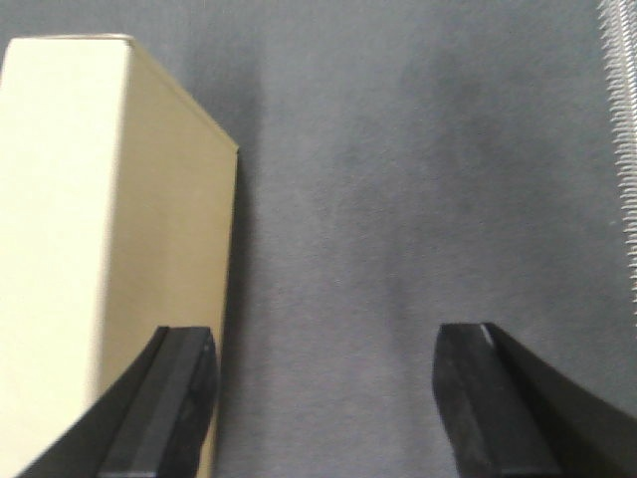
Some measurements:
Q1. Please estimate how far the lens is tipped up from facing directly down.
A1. 12 deg

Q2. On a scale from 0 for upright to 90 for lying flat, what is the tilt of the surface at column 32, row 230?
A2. 88 deg

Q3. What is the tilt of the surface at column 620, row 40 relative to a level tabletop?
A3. 4 deg

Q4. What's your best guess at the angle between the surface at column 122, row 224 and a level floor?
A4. 89 deg

